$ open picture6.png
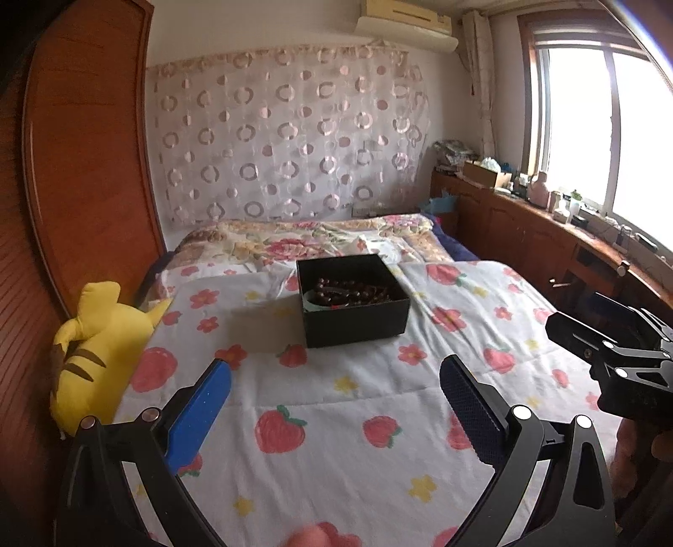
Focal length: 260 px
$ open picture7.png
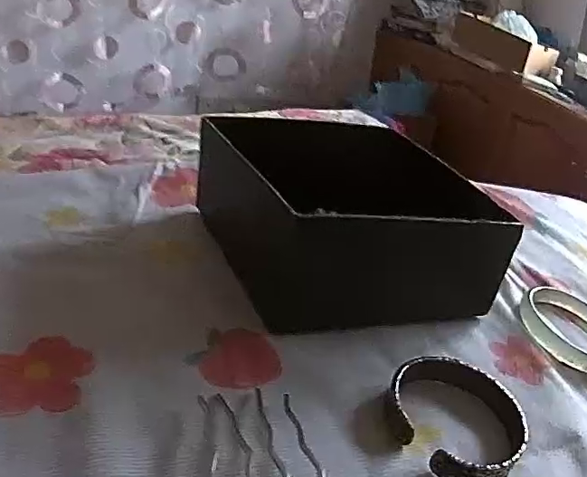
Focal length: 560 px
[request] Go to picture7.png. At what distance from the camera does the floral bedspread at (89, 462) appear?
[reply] 15.8cm
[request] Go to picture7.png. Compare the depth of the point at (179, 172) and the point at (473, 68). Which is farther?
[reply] The point at (473, 68)
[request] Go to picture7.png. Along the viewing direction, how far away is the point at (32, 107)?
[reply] 186.3cm
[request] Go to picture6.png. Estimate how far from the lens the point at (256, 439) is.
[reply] 20.3cm
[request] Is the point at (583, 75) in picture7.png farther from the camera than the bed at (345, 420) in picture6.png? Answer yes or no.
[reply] Yes
